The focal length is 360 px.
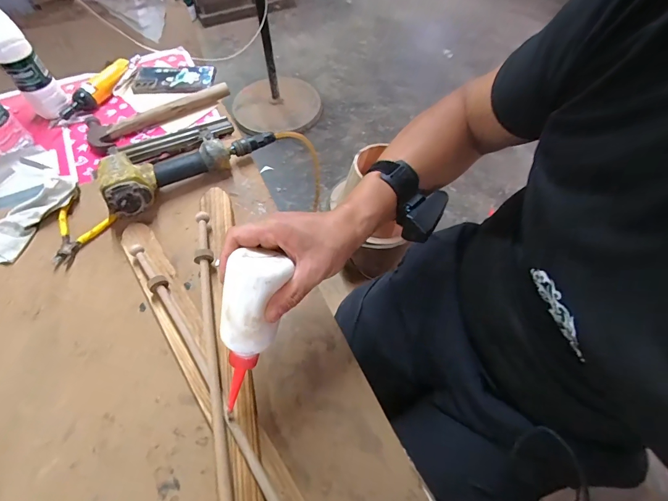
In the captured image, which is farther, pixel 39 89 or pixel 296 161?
pixel 296 161

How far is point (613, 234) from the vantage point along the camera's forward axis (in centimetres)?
24.8

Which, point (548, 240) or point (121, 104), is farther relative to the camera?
point (121, 104)

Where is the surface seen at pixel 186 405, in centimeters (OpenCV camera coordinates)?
(-17.6, 18.4, 42.6)

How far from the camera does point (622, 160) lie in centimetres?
23.5

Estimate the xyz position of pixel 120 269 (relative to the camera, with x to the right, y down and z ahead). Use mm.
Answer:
(-305, 28, 512)

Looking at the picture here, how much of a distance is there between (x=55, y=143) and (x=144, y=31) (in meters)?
1.236

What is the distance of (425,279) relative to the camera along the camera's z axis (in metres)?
0.513

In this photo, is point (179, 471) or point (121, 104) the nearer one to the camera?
point (179, 471)

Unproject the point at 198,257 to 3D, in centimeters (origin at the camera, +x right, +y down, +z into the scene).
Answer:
(-17.8, 0.9, 47.1)

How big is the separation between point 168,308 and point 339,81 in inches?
56.64

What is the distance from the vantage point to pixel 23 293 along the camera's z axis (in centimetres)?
49.2

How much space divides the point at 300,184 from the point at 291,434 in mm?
1087

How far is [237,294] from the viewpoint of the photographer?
32.6 centimetres

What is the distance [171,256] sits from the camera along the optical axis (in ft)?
1.722

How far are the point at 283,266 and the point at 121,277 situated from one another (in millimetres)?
304

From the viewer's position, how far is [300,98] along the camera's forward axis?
60.58 inches

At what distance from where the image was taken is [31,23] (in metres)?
1.412

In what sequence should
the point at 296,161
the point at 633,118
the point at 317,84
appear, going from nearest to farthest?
the point at 633,118
the point at 296,161
the point at 317,84

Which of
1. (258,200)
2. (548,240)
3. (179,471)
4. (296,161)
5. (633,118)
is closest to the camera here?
(633,118)

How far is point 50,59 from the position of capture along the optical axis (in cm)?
138.6

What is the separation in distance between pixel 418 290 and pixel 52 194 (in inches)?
22.11

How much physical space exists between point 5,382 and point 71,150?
16.17 inches
